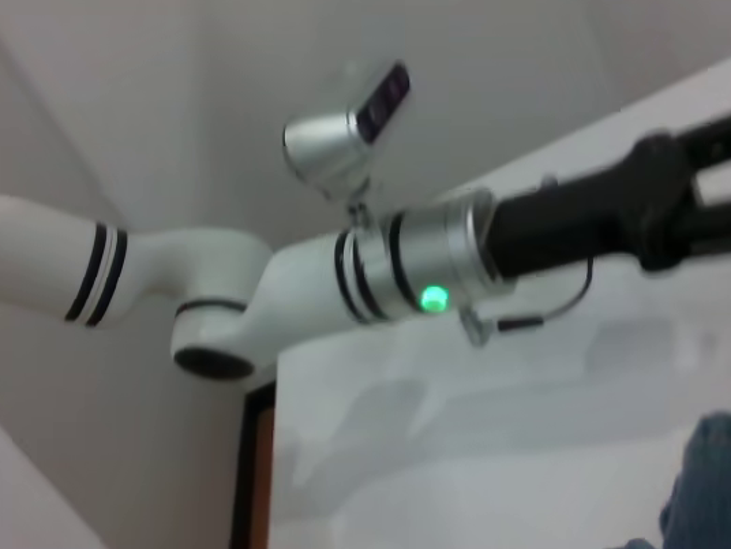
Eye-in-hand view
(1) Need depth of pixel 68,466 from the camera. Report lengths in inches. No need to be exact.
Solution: Estimated at 55 inches.
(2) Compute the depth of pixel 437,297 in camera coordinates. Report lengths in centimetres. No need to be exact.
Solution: It's roughly 42 centimetres from the lens.
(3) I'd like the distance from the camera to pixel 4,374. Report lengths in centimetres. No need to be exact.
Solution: Maybe 134 centimetres.
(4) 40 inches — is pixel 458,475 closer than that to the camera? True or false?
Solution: True.
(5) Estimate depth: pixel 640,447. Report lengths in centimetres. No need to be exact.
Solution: Depth: 45 centimetres.
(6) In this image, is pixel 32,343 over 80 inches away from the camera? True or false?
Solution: False.
